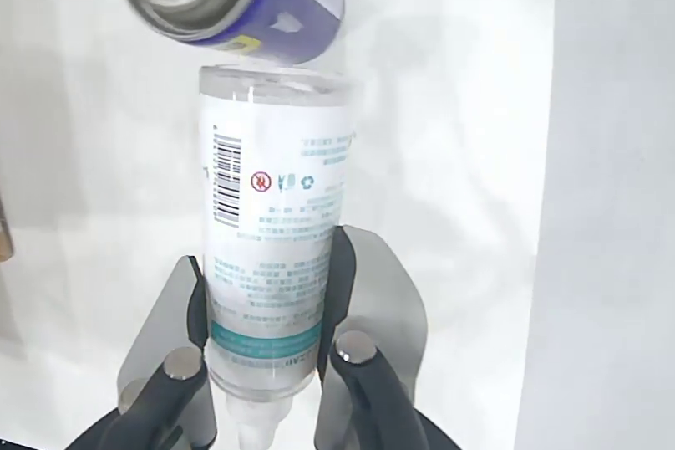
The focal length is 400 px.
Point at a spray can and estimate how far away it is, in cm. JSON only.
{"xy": [276, 132], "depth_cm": 7.8}
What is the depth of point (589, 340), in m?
0.71
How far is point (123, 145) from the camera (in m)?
0.23
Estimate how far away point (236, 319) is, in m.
0.10
